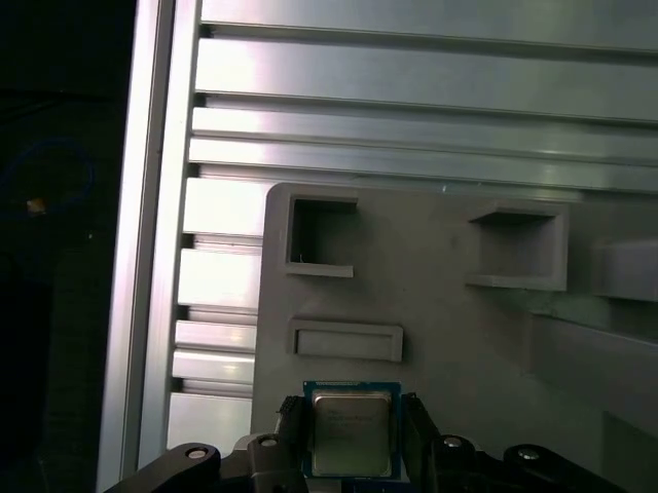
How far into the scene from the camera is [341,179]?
0.227 m

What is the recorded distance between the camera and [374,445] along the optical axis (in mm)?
146

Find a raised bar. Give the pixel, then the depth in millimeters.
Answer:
(346, 340), 207 millimeters

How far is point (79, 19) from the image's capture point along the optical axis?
1105 millimetres

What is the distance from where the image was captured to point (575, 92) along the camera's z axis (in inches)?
8.88

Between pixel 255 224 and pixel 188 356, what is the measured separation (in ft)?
0.270

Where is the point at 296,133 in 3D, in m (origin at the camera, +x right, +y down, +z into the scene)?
(-0.018, -0.066, 0.228)

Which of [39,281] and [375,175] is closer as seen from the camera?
[375,175]

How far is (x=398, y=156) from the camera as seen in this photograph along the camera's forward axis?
0.226 metres

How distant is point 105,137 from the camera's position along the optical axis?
110.2 cm

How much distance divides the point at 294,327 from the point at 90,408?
1.139 meters

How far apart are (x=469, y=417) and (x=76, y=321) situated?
115.9 centimetres

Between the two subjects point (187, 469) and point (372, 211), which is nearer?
point (187, 469)

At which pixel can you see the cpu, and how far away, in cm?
(350, 432), 14.6 cm

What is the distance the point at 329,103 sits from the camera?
22.8 cm

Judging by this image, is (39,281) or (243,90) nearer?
(243,90)

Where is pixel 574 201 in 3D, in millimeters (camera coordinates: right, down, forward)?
(137, -28, 225)

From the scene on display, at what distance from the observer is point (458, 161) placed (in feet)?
0.741

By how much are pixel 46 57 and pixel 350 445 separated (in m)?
1.378
